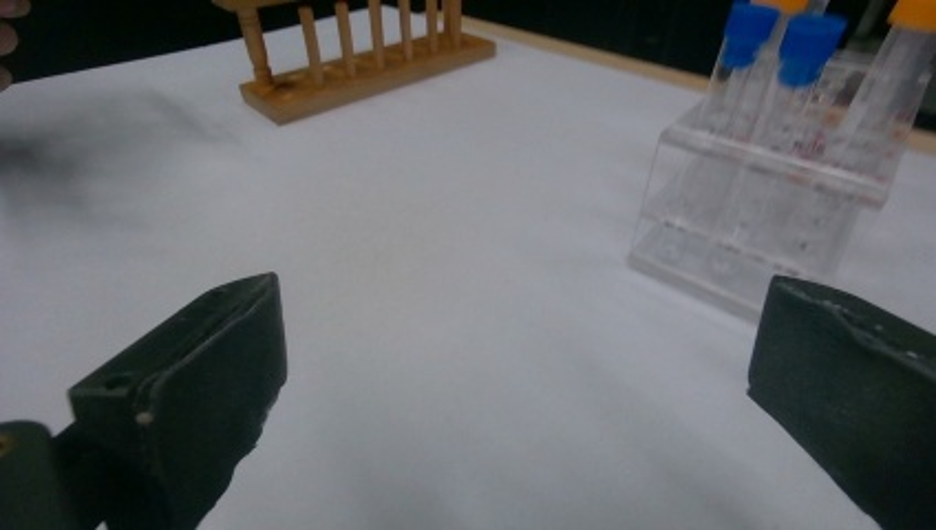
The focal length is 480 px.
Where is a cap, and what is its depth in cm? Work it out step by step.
Location: (813, 29)
Edges: (784, 37), (828, 57)
Size in the image = √((828 − 784)² + (57 − 37)²) = 48 px
Real size ≈ 1.6 cm
Depth = focal length × real size / size in the image = 480 × 1.6 / 48 = 16.0 cm
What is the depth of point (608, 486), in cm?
15.8
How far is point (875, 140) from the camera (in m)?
0.192
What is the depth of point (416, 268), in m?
0.244
